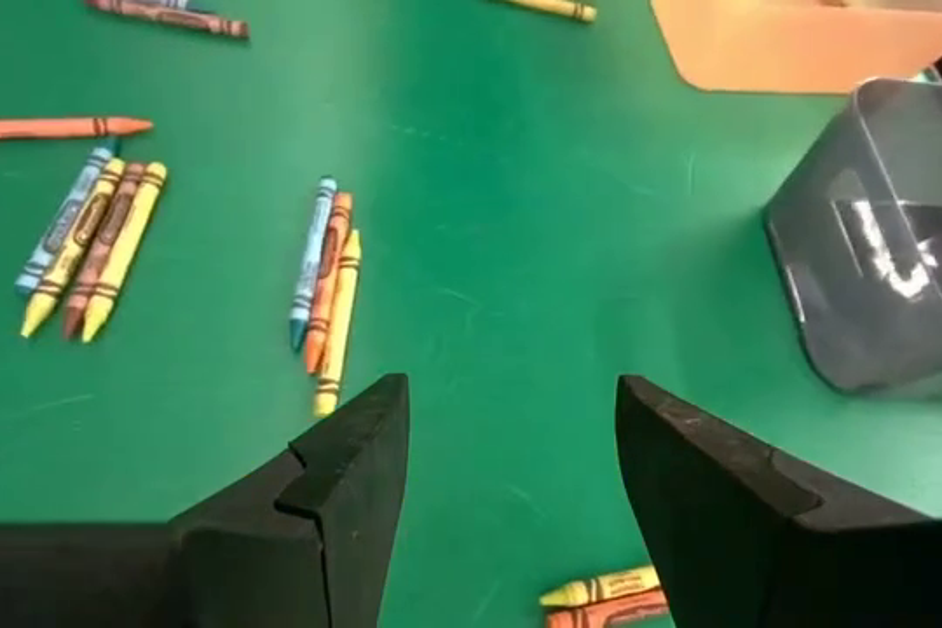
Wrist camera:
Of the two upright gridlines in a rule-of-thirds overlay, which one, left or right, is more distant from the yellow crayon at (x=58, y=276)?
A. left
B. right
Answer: B
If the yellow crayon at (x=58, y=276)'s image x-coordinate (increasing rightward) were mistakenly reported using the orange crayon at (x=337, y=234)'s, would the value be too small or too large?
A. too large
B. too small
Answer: A
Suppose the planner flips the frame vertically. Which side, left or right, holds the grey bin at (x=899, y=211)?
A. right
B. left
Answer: A
